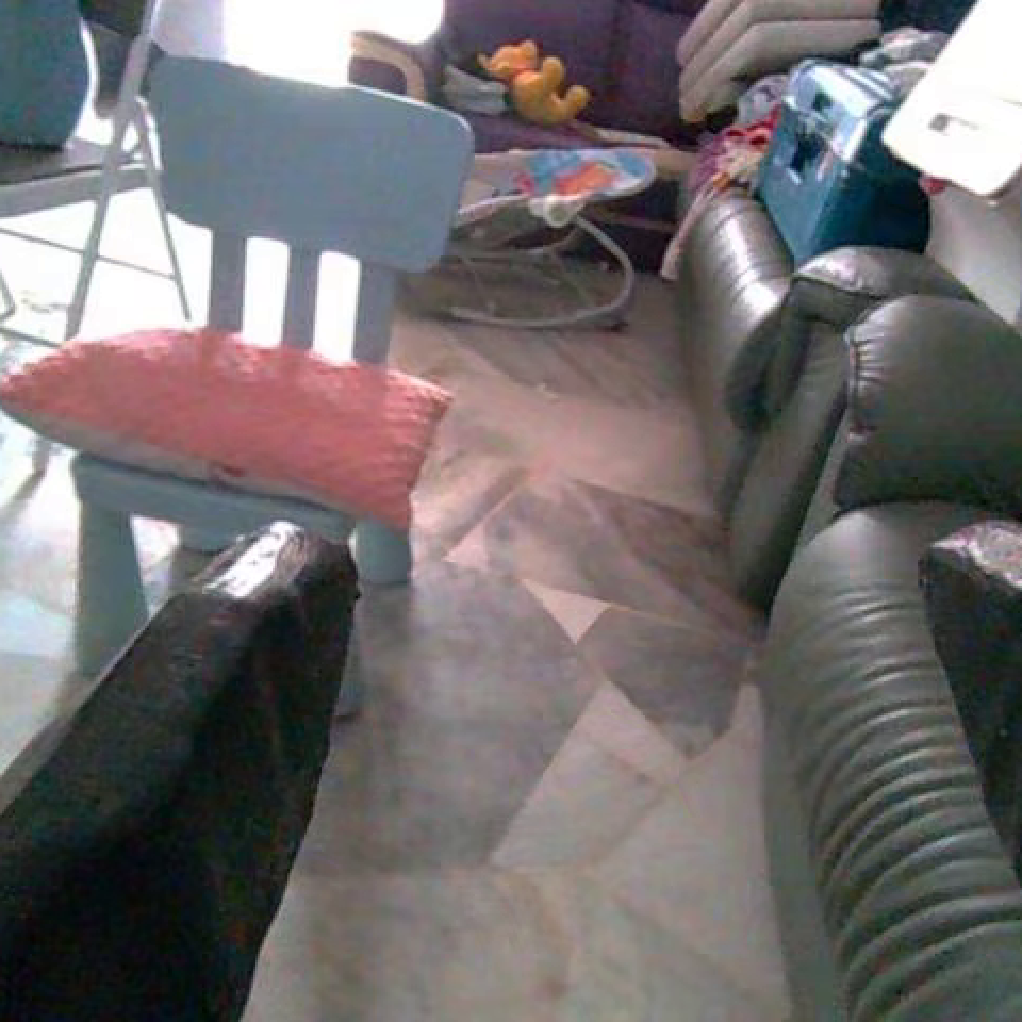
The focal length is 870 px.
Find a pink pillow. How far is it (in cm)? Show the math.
Location: (186, 403)
Endpoints: (36, 364), (425, 456)
Apparent size = sqrt((425 - 36)**2 + (456 - 364)**2) = 400 px
Real size ~ 40.6 cm
Depth = focal length * real size / apparent size = 870 * 40.6 / 400 = 88.3 cm
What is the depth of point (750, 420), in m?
1.26
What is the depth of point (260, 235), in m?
1.00
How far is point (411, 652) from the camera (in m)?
1.12
